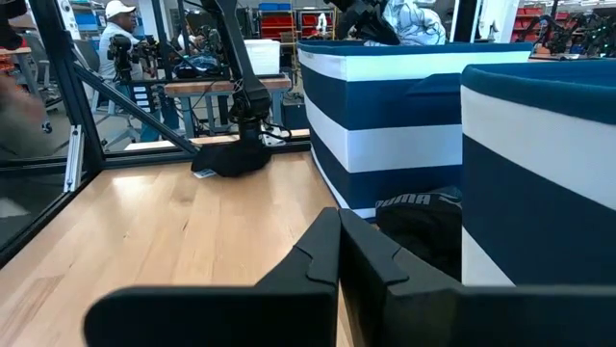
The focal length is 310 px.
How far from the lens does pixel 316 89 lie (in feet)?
1.757

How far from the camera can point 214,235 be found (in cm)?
47.3

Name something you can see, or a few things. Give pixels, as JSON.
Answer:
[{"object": "person", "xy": [109, 35]}]

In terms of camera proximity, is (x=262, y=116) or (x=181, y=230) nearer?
(x=181, y=230)

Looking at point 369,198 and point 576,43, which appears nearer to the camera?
point 369,198

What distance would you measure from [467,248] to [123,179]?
0.698m

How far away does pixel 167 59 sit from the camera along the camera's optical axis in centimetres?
218.1

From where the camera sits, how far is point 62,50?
631 millimetres

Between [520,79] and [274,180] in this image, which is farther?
[274,180]

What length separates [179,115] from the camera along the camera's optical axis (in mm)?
2240

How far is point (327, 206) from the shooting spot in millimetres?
546

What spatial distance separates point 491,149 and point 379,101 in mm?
252

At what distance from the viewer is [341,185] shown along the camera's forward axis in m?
0.500

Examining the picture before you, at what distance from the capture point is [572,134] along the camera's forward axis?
0.103 m

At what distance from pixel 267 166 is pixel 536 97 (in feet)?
2.095

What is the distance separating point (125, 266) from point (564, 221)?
463 mm

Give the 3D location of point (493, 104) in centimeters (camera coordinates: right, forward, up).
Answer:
(8.9, 14.6, 3.3)

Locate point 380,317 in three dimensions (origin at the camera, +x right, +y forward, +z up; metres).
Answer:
(0.015, 0.063, -0.029)
